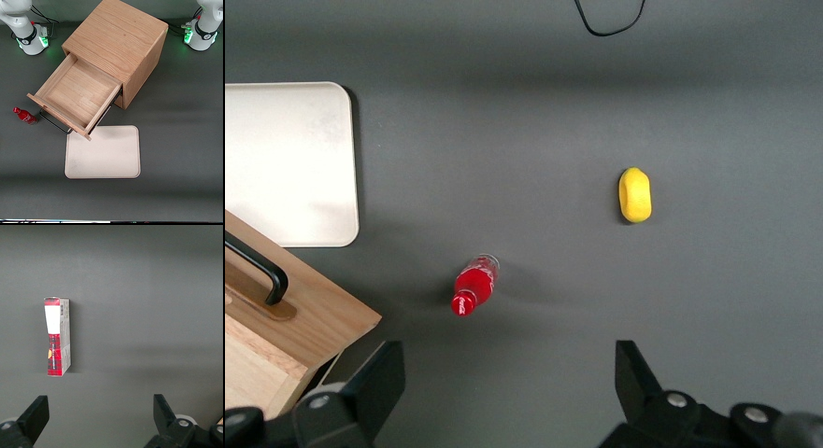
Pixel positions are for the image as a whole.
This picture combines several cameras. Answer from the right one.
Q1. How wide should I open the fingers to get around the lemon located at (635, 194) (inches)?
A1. about 1.9 in

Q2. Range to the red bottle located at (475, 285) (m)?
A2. about 0.467 m

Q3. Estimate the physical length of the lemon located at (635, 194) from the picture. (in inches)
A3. about 3.4 in

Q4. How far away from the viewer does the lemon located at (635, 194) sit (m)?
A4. about 0.541 m

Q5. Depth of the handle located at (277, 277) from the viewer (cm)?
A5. about 34.4 cm

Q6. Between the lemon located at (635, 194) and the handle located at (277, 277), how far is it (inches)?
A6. about 18.1 in

